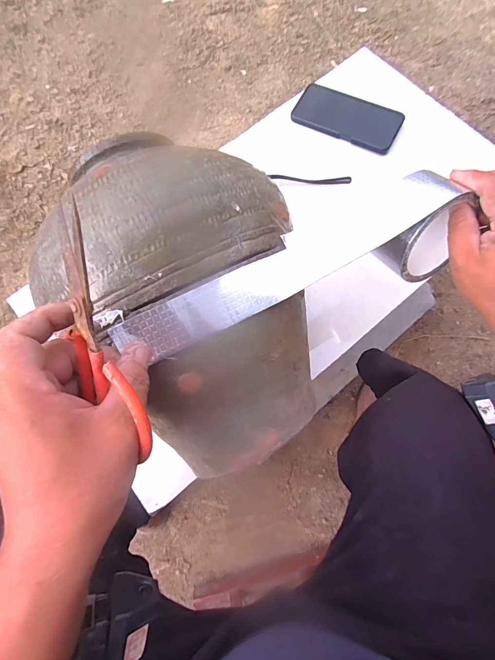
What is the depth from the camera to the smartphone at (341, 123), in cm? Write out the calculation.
Opposite edges: (298, 100), (397, 136)
True size parallel to the image plane ≈ 16.6 cm
Size in pixels = √((397 − 298)² + (136 − 100)²) = 105 px
Focal length ≈ 340 px
Depth = focal length × true size / size in pixels = 340 × 16.6 / 105 = 53.8 cm
